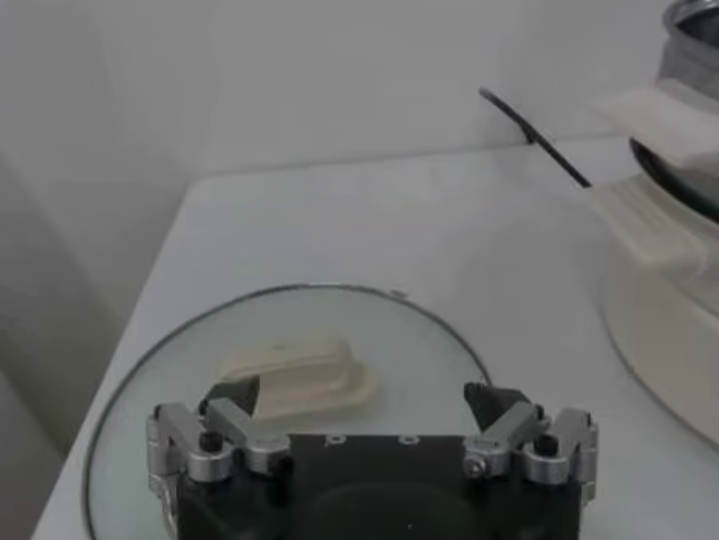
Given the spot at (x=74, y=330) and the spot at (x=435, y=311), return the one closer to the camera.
the spot at (x=435, y=311)
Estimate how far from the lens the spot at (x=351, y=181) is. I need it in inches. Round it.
25 inches
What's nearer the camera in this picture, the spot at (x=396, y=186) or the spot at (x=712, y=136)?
the spot at (x=712, y=136)
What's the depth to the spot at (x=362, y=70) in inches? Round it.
24 inches
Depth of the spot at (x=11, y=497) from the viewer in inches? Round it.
26 inches
